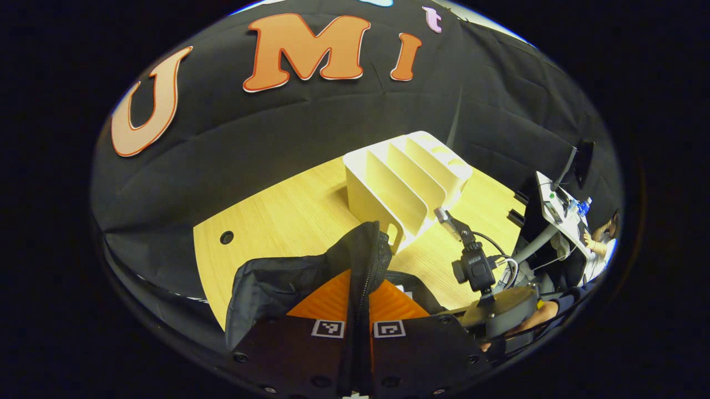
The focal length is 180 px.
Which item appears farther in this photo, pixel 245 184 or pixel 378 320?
pixel 245 184

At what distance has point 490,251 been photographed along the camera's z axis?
0.390 meters

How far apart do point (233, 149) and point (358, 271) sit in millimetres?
523

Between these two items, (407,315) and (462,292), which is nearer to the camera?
(407,315)

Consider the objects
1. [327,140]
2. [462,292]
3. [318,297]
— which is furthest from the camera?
[327,140]

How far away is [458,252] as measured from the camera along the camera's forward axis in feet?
1.362

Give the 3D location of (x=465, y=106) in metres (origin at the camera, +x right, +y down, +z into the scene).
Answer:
(0.698, -0.698, 0.784)

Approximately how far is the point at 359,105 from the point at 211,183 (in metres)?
0.606

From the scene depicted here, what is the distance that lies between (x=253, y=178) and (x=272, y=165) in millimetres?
85

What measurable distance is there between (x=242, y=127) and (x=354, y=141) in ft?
1.501

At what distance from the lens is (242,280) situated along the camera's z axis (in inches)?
11.91

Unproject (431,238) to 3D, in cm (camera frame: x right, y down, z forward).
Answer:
(21.8, 10.7, 45.3)

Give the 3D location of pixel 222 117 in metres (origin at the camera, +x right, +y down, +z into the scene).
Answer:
(-0.346, -0.260, 0.315)

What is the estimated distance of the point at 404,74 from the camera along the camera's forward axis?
0.510 metres

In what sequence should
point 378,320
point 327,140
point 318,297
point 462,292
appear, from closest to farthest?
1. point 378,320
2. point 318,297
3. point 462,292
4. point 327,140

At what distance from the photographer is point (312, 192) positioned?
1.973ft

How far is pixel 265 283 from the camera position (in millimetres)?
317

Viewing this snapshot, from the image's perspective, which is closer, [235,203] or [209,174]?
[209,174]

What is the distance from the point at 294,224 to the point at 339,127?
423mm

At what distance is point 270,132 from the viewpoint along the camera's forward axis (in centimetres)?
45.3

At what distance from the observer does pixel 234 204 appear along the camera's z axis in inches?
22.25

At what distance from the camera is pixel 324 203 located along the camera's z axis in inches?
22.06

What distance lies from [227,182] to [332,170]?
402 millimetres
